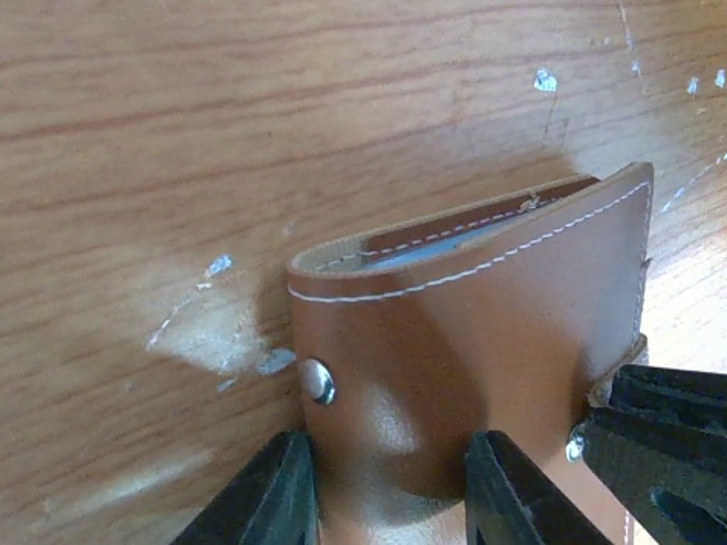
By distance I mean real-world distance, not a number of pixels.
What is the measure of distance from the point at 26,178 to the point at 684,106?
0.134m

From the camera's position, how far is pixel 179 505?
0.089 metres

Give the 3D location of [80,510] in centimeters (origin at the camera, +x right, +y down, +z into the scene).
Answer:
(-3.7, 3.1, 8.0)

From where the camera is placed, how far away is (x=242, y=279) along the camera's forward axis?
8.4 centimetres

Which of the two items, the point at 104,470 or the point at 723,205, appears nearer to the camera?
the point at 104,470

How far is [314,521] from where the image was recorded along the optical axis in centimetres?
9.4

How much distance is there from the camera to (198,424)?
8.7cm

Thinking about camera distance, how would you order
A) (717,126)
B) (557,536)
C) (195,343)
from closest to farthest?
(557,536) < (195,343) < (717,126)

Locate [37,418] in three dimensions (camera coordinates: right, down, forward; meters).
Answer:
(-0.040, 0.018, 0.074)

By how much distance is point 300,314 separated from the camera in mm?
82

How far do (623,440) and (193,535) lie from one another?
0.242 feet

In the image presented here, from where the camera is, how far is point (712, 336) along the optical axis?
0.586 ft

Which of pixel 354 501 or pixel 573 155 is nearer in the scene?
pixel 354 501

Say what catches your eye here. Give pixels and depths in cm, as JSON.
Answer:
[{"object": "card holder", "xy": [475, 325], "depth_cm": 8.7}]

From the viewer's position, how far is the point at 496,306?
8.9 centimetres

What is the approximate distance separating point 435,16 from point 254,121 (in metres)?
0.033

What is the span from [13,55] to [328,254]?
45mm

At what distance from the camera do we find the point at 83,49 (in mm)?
65
